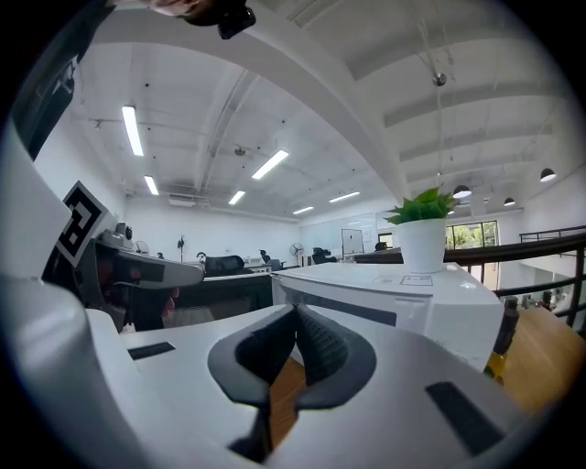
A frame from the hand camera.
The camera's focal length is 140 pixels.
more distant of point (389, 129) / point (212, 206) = point (212, 206)
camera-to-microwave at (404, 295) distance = 0.5 feet
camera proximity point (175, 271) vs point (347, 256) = point (175, 271)
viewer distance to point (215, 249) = 17.4 feet
